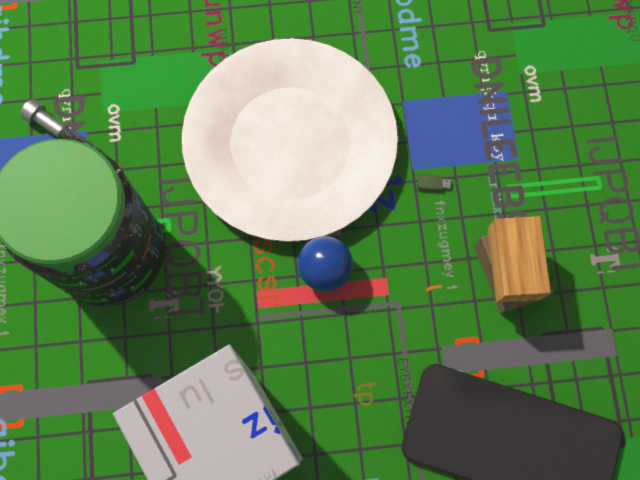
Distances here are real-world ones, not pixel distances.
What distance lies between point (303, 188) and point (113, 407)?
226 mm

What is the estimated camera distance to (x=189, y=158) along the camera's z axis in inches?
25.69

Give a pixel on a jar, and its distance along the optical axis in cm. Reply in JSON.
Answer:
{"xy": [78, 222], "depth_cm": 50.7}

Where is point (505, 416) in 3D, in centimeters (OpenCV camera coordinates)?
(14.0, 13.3, 61.4)

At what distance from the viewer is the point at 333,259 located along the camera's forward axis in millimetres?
608

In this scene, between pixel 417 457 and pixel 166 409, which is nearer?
pixel 166 409

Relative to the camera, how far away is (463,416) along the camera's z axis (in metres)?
0.614

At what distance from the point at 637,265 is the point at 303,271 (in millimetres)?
270

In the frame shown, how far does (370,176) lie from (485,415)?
0.675ft

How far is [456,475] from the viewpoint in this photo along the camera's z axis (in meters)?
0.605

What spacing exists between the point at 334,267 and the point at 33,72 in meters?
0.311

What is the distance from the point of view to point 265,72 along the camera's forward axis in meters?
0.679

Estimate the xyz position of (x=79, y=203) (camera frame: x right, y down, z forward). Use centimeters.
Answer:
(-15.1, -2.3, 51.0)

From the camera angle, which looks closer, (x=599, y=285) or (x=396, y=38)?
(x=599, y=285)

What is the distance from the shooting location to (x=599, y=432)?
61.2cm

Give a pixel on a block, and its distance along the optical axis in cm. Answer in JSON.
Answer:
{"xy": [518, 259], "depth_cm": 59.2}

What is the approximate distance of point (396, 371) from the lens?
63.0 centimetres

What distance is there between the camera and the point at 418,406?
61.6cm

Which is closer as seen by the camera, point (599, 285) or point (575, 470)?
point (575, 470)
